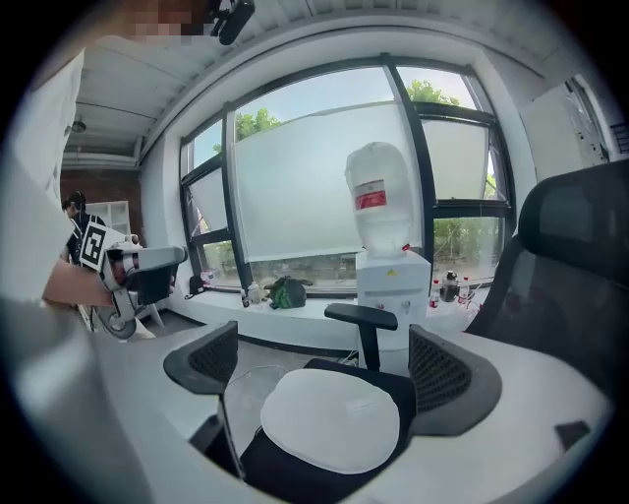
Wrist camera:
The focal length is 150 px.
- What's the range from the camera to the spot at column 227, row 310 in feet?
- 4.2 ft
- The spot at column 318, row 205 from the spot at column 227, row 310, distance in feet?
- 4.3 ft
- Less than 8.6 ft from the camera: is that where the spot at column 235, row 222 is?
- Yes
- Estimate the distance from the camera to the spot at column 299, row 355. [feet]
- 3.7 ft
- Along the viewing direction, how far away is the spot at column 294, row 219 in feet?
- 4.1 ft
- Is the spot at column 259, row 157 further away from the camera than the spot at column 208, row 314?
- No
